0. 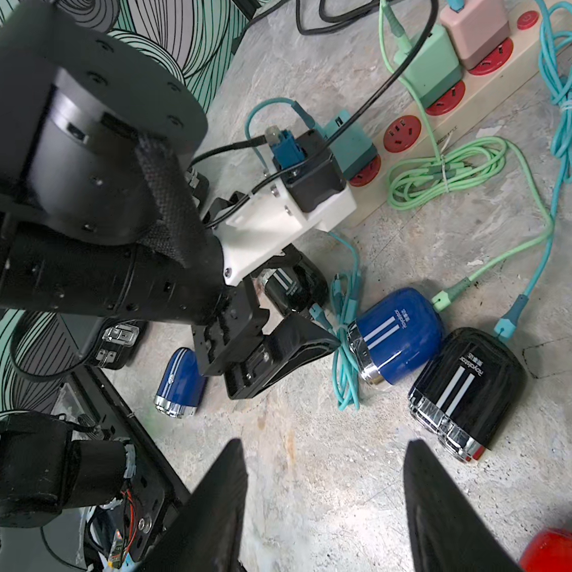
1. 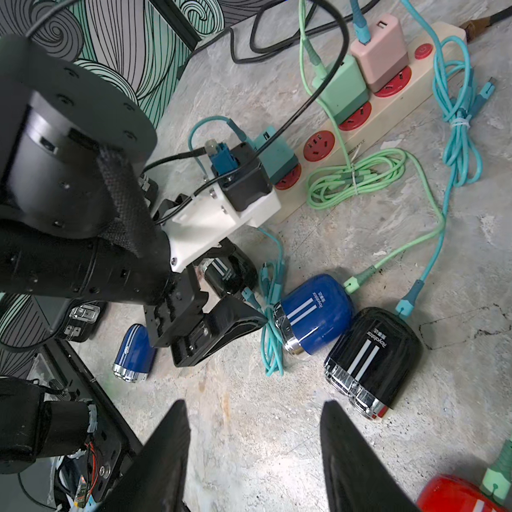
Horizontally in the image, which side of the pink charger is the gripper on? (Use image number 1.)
Left
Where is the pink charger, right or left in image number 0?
Right
